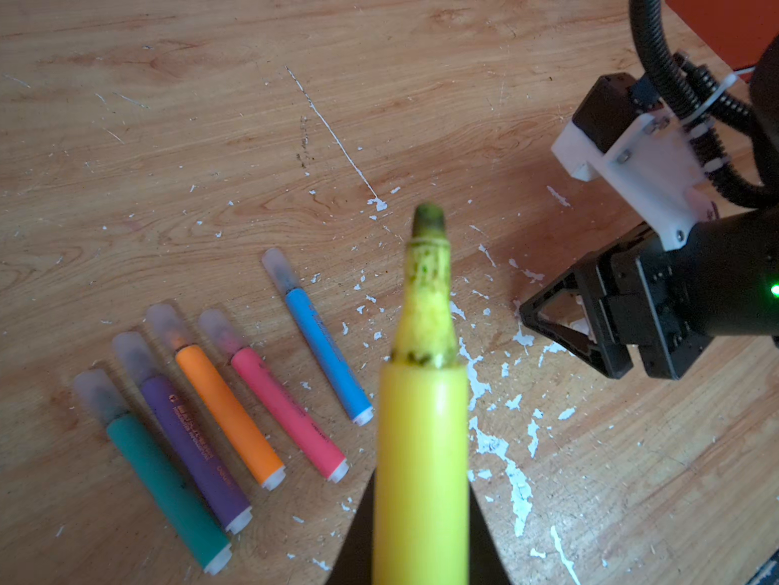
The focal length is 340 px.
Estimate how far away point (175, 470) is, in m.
0.196
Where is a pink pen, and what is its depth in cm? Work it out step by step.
Position in the image: (317, 446)
Opposite edges: (203, 312), (342, 476)
Span in the image = √((342 − 203)² + (476 − 312)²) = 215 px
Real span ≈ 13.8 cm
Depth = focal length × real span ÷ span in the image = 340 × 13.8 ÷ 215 = 21.8 cm
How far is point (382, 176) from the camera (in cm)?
30.6
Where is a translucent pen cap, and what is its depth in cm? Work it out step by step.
Position in the image: (93, 385)
Opposite edges: (82, 372), (116, 418)
Span in the image = √((116 − 82)² + (418 − 372)²) = 57 px
Real span ≈ 3.5 cm
Depth = focal length × real span ÷ span in the image = 340 × 3.5 ÷ 57 = 20.9 cm
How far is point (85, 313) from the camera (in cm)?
22.7
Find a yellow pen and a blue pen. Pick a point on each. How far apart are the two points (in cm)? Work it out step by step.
Yellow pen: pixel (441, 561), depth ≈ 4.9 cm
Blue pen: pixel (350, 394), depth ≈ 22.1 cm
Difference in the image plane ≈ 5.1 cm
Depth difference = 22.1 − 4.9 = 17.2 cm
Straight-line distance = √(difference in the image plane² + depth difference²) = √(5.1² + 17.2²) = 17.9 cm
